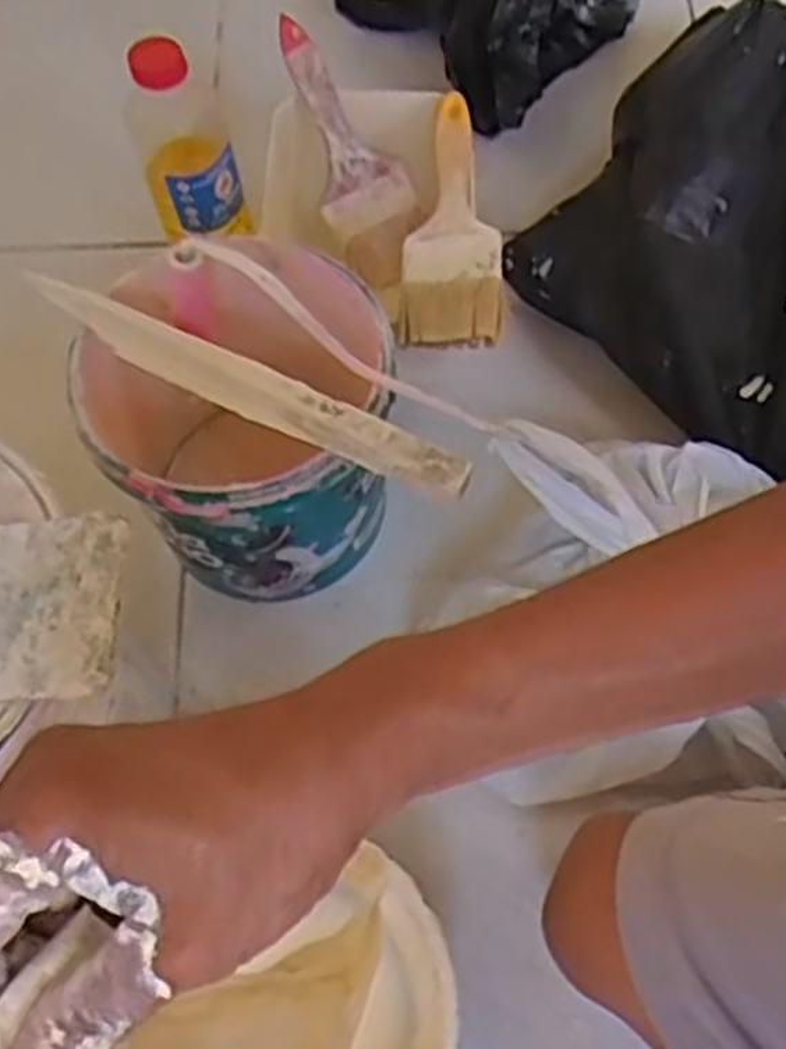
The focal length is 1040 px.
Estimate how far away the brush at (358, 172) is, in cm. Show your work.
Edges: (283, 12), (393, 288)
Real size across the line of sight ≈ 20.8 cm
Size in the image = √((393 - 283)² + (288 - 12)²) = 297 px
Depth = focal length × real size / size in the image = 1040 × 20.8 / 297 = 72.8 cm
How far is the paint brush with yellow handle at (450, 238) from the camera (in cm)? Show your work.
Edges: (453, 91), (453, 345)
Real size across the line of sight ≈ 16.2 cm
Size in the image = 345 - 91 = 254 px
Depth = focal length × real size / size in the image = 1040 × 16.2 / 254 = 66.3 cm
